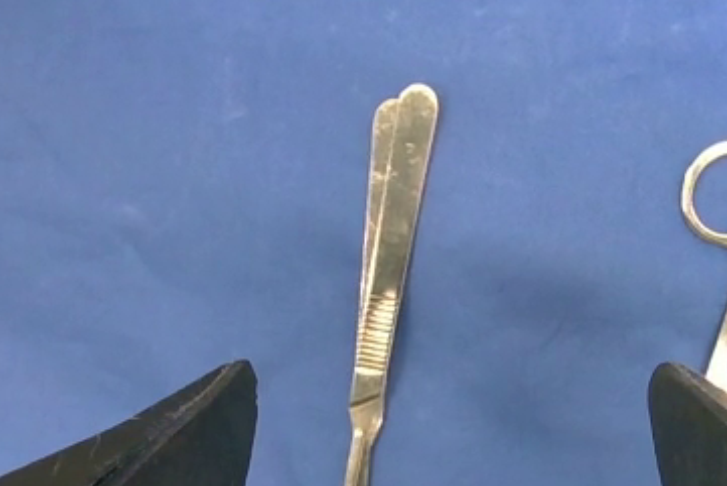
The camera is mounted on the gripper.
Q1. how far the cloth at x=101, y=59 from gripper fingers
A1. 16.6 centimetres

